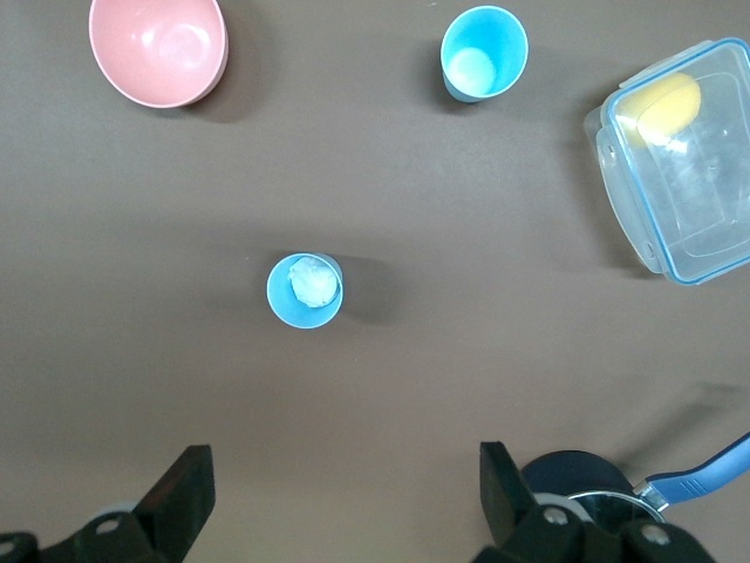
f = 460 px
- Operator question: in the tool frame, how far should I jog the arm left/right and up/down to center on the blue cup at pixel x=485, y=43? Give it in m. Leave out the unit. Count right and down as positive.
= (0.123, -0.267)
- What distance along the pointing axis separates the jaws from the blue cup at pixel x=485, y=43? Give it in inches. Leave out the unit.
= 12.8
